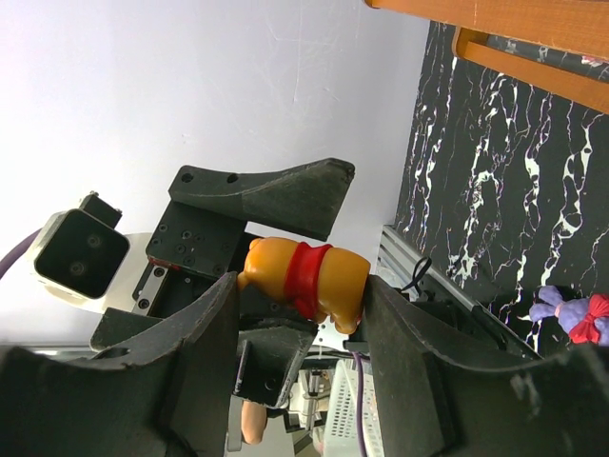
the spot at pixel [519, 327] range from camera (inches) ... 15.6
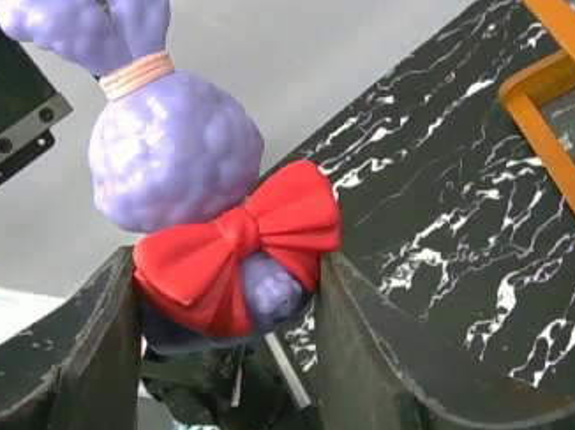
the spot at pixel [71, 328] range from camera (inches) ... 3.7
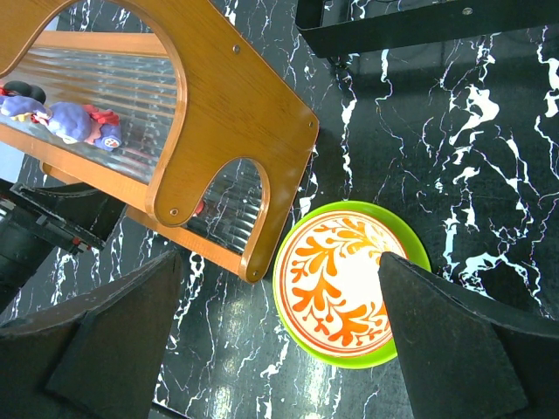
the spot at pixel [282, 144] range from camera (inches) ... 12.9
